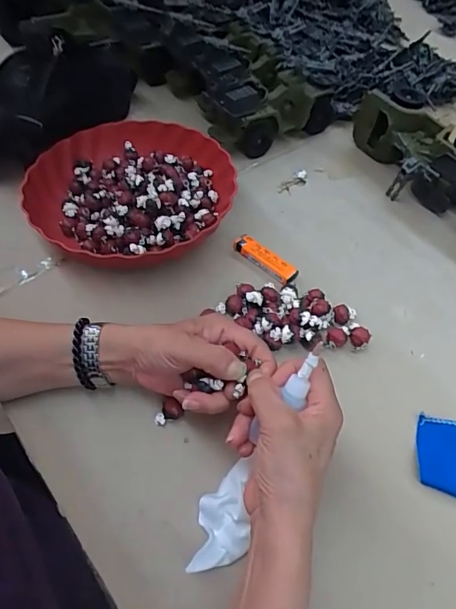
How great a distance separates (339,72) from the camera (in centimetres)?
69.7

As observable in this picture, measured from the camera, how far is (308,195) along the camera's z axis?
620mm

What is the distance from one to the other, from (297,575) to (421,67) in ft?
2.405

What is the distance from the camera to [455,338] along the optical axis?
1.630 feet

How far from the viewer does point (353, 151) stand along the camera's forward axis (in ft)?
2.182

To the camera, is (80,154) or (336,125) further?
(336,125)

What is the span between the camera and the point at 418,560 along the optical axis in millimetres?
371

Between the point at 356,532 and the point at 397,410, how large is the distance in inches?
4.66

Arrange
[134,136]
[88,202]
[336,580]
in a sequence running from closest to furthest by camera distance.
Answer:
[336,580] < [88,202] < [134,136]

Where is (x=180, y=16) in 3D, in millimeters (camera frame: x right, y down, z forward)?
(-65, -394, 641)

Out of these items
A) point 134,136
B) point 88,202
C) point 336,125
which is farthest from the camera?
point 336,125

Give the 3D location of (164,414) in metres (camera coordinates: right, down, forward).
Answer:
(-0.059, 0.101, 0.428)

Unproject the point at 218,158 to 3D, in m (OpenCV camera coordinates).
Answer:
(-0.011, -0.182, 0.581)

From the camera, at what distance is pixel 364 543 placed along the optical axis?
371 mm

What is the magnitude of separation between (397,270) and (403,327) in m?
0.083

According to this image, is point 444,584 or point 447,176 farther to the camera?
point 447,176

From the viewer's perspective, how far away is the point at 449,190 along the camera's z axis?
0.573 metres

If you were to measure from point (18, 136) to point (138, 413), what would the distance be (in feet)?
1.212

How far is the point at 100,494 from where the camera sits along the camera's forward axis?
0.402 m

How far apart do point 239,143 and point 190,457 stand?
1.391ft

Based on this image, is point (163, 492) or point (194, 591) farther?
point (163, 492)

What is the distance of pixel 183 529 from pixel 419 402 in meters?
0.247

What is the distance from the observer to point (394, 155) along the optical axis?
633 millimetres
